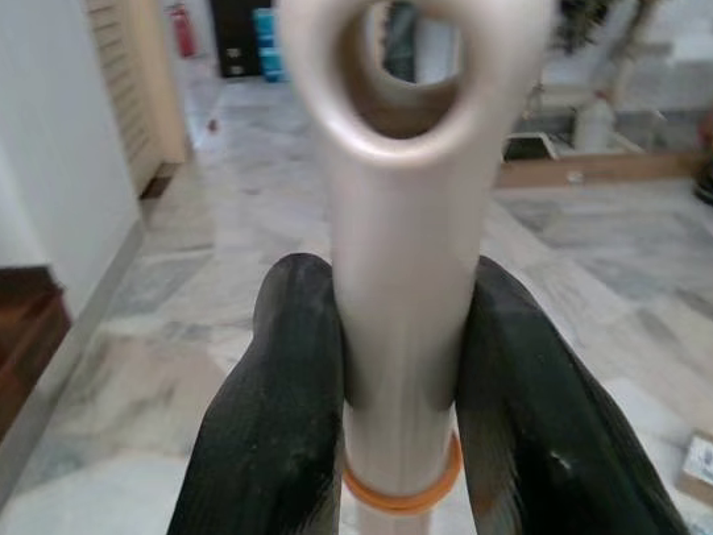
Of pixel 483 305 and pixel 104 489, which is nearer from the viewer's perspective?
pixel 483 305

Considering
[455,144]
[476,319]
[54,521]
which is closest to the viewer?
[455,144]

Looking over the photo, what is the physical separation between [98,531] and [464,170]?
3.337ft

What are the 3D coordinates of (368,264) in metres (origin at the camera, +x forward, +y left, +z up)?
(0.071, -0.002, 0.000)

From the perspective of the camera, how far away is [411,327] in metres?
0.076

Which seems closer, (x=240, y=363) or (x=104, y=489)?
(x=240, y=363)

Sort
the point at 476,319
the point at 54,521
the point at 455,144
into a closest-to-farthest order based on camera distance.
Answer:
the point at 455,144
the point at 476,319
the point at 54,521

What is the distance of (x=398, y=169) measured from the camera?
0.061m

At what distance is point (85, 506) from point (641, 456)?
1.051 meters

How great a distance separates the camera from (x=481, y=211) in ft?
0.230

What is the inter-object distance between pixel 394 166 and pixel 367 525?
0.088 m

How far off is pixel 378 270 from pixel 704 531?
102.2 centimetres

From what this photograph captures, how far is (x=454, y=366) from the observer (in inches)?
3.43

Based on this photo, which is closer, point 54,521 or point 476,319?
point 476,319

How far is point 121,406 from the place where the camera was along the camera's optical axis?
1100 mm

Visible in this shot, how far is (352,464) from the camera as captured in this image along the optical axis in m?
0.104

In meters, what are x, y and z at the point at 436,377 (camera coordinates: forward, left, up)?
(0.086, -0.013, -0.017)

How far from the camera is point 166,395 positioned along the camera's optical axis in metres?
1.120

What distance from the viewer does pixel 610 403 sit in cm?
6.7

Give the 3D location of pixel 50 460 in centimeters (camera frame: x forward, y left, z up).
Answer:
(99.4, 56.2, -35.5)

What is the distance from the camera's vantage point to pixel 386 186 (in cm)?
6.3

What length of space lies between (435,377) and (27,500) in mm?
1095

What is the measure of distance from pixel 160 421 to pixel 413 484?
106.7 cm
